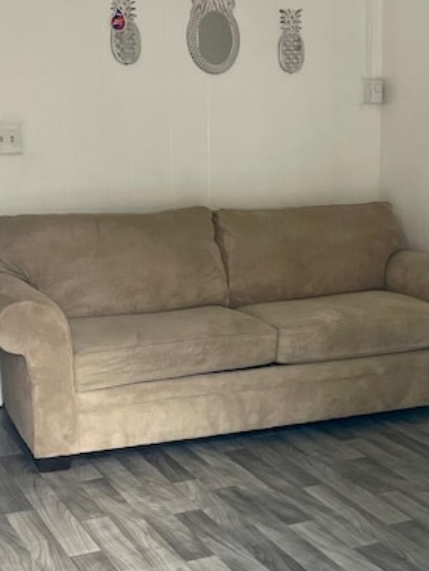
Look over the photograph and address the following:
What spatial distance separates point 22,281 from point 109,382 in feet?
1.97

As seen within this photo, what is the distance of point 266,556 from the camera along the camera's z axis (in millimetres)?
3045

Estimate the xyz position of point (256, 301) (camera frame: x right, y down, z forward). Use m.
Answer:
(0.20, 0.08, 4.59)

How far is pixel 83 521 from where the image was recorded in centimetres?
336

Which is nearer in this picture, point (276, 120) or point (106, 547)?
point (106, 547)

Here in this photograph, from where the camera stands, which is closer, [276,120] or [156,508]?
[156,508]

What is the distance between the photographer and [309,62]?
16.9 ft

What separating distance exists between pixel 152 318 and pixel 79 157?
0.99m

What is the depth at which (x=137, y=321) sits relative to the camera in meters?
4.12

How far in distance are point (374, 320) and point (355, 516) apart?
3.54 ft

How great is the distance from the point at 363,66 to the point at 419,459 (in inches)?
92.6

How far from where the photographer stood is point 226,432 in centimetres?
405

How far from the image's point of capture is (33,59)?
4.58m

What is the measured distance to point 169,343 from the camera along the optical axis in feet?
12.7

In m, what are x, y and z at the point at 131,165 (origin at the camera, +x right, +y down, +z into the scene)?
(-0.40, -0.58, 4.82)

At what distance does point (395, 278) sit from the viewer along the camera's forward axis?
4721mm

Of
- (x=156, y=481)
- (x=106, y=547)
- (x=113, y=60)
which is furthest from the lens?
(x=113, y=60)

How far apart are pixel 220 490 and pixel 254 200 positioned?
1923 mm

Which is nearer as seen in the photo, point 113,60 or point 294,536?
point 294,536

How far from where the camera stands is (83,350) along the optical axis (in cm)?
377

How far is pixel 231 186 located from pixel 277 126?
41 centimetres

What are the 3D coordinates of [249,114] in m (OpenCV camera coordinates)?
(0.18, -0.87, 5.04)

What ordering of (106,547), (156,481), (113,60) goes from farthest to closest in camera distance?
1. (113,60)
2. (156,481)
3. (106,547)
